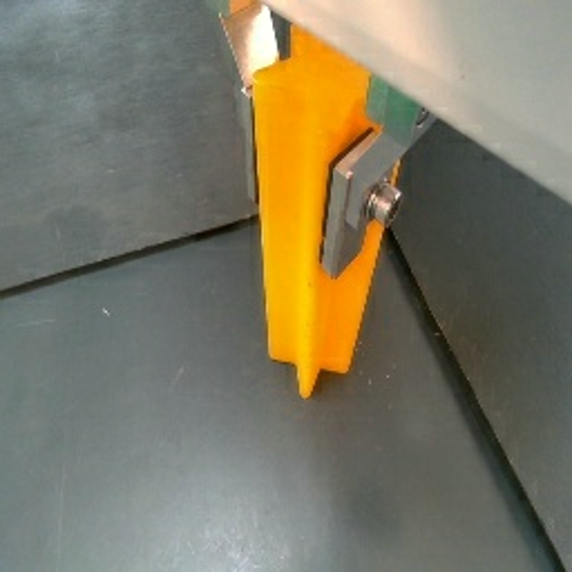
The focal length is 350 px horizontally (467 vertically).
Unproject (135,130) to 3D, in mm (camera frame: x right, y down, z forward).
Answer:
(-113, -93, 273)

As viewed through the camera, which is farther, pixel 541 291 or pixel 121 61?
pixel 121 61

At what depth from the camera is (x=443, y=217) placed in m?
0.24

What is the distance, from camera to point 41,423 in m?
0.23

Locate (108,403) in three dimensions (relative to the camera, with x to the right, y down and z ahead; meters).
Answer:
(-0.114, 0.058, 0.232)

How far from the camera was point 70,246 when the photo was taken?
0.28m

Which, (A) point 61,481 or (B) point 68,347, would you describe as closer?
(A) point 61,481

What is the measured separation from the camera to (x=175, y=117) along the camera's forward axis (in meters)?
0.28

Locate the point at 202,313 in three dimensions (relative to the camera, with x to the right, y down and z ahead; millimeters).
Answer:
(-57, 14, 261)

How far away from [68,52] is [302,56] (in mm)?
221

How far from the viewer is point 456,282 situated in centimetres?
22.8

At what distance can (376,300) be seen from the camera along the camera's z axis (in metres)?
0.26

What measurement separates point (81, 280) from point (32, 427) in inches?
3.64

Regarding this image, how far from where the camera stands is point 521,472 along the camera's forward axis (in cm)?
18.3

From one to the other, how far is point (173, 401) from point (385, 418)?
0.448 feet

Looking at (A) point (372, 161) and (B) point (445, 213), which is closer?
(A) point (372, 161)

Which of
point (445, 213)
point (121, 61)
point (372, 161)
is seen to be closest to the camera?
point (372, 161)

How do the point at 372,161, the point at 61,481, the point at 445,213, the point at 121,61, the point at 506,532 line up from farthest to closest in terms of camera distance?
the point at 121,61 > the point at 445,213 > the point at 61,481 > the point at 506,532 > the point at 372,161

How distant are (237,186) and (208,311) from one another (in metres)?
0.08

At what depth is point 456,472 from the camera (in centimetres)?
19.9

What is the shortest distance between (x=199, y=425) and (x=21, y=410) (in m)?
0.12

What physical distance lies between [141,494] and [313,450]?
0.339 feet

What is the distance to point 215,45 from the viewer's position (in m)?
0.27
